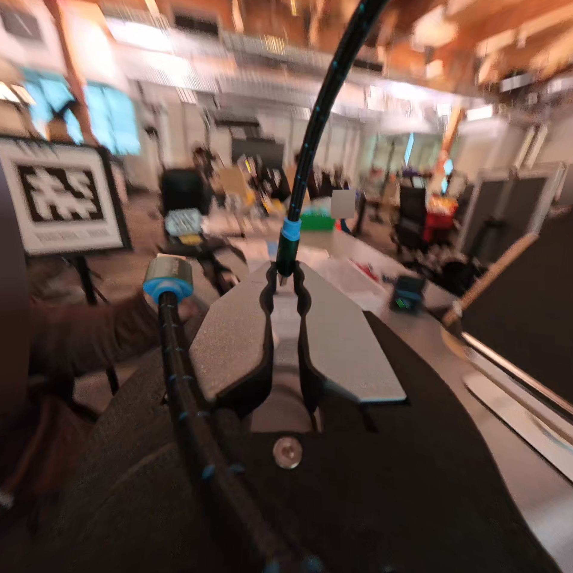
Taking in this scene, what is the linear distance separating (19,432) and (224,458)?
39.0 centimetres

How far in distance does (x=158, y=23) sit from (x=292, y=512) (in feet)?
16.910

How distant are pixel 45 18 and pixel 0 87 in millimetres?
4483

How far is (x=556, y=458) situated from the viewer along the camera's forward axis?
321 millimetres

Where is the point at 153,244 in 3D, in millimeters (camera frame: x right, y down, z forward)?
(-1782, -558, 3201)

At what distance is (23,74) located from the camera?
13.598 ft

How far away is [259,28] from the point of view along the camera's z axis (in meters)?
4.013

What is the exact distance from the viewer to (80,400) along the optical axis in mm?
1137

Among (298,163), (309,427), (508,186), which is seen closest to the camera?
(298,163)

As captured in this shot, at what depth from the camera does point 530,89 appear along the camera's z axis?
461.6 cm

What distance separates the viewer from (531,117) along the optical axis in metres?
5.007

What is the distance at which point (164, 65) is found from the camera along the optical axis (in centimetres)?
465.1

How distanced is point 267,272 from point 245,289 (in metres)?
0.017

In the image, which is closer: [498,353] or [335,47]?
[498,353]

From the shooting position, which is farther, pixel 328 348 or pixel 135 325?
pixel 135 325

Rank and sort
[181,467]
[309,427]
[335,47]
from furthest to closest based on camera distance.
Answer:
[335,47] → [309,427] → [181,467]

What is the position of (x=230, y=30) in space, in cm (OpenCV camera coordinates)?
(-83.6, -374.3, 350.3)

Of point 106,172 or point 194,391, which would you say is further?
point 106,172

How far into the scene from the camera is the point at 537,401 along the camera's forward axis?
11.35 inches

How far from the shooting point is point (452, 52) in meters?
4.452

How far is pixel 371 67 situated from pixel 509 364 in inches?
212.19

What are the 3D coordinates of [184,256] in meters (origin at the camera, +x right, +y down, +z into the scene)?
(-0.115, -0.035, 0.270)

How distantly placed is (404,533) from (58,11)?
6049 mm
